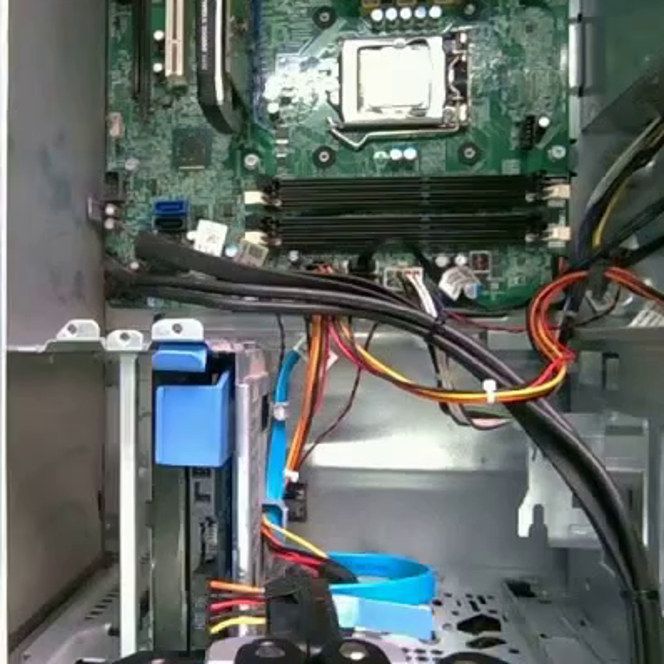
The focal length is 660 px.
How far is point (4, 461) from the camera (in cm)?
21.4
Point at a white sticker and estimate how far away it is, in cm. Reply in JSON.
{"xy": [212, 236], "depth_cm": 28.6}
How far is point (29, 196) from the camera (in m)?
0.282
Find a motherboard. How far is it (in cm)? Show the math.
Location: (342, 102)
Endpoints: (107, 122), (568, 122)
Apparent size = 568 - 107 = 461 px
Actual size ≈ 24.1 cm
Distance from the camera = focal length · actual size / apparent size = 660 · 24.1 / 461 = 34.5 cm
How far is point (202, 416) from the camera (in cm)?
21.4
